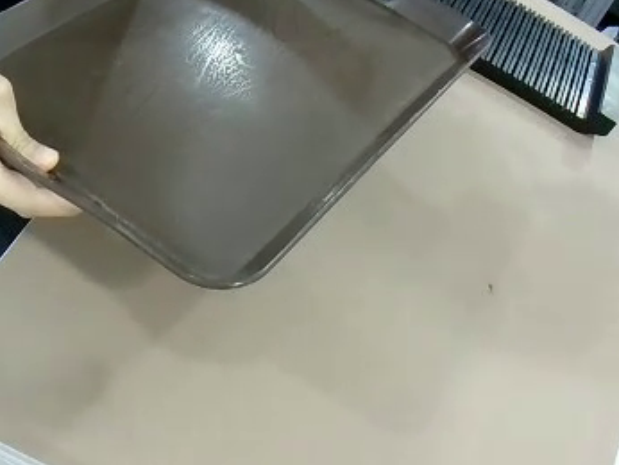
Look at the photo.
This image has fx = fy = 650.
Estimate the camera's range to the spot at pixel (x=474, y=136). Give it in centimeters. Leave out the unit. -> 72.8
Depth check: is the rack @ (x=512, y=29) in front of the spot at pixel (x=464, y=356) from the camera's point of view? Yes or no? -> No
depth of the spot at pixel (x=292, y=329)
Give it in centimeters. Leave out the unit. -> 54.7
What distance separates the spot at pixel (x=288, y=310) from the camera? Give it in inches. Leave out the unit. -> 21.9
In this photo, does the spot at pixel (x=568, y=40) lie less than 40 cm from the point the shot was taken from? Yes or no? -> No
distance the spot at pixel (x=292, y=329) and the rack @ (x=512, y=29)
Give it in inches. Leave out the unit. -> 21.6
